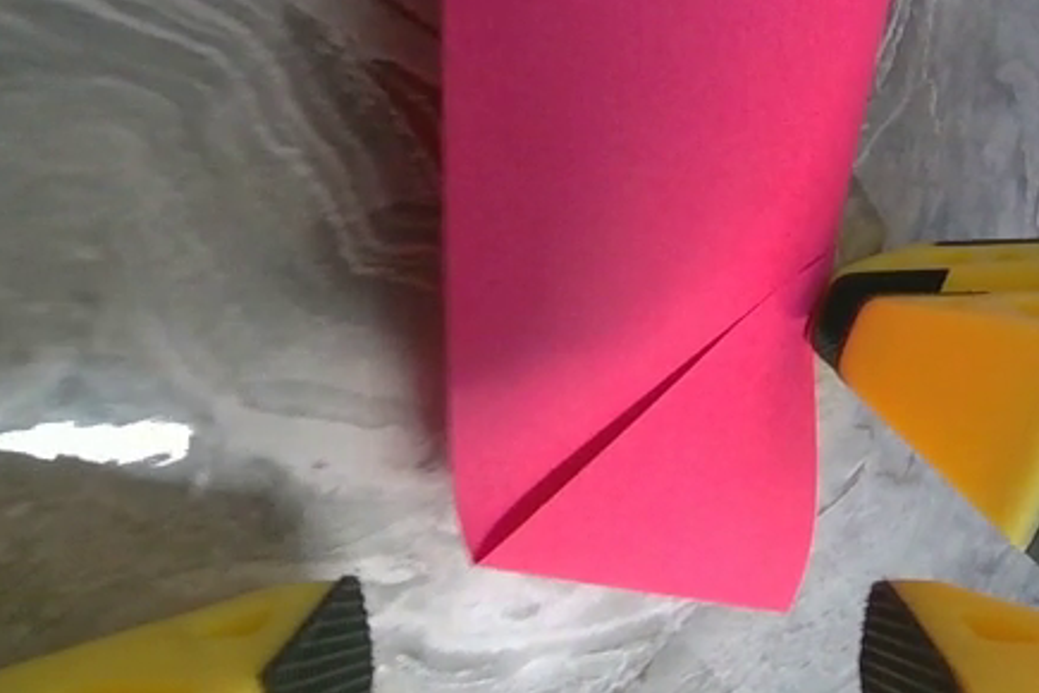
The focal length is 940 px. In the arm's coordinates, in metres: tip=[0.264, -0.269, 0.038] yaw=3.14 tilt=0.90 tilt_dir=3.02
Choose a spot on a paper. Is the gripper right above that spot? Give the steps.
Paper: at (662, 63)
Going straight down, the gripper lands at: (447, 519)
Gap right in the image ~ 0.034 m
Gap up in the image ~ 0.045 m
Image right, in the arm's axes = (cos(yaw), sin(yaw)) = (cos(3.14), sin(3.14)) = (-1.000, 0.002)
Image up, in the arm's axes = (-sin(yaw), cos(yaw)) = (-0.002, -1.000)
Move = gap right * image right + gap up * image up = 0.034 * (-1.000, 0.002) + 0.045 * (-0.002, -1.000) = (-0.034, -0.045) m
Goal = tip + move = (0.264, -0.269) + (-0.034, -0.045) = (0.230, -0.314) m
Length of the move = sqrt((-0.034)**2 + (-0.045)**2) = 0.056 m
Lined up (within 0.02 m)? 0.056 >= 0.02, so no
